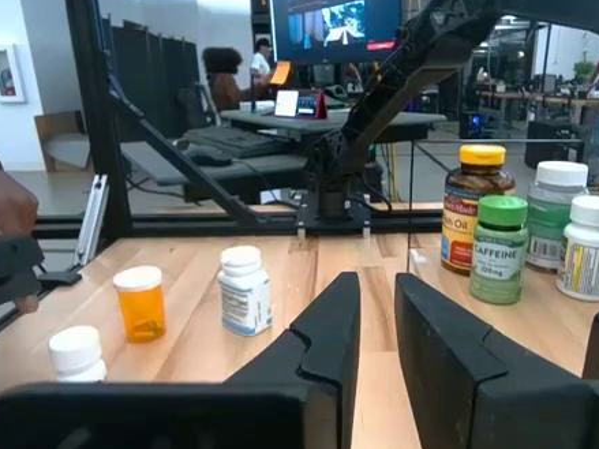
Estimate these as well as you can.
Approach-axis distance from fingertips to the white-cap bottle at pixel (74, 344), please. Measure in inches.
~6.9 inches
What horizontal-and-vertical displacement aligns the gripper with the white-cap bottle at pixel (74, 344)? Measure in inches.
left 8.2 inches and down 6.0 inches
In the approach direction, what's the distance between the fingertips and the white cap at pixel (595, 210)? Measure in inches.
~11.1 inches
How far away from the fingertips is the white-capped bottle at pixel (243, 279)? Measure in inches.
~13.7 inches
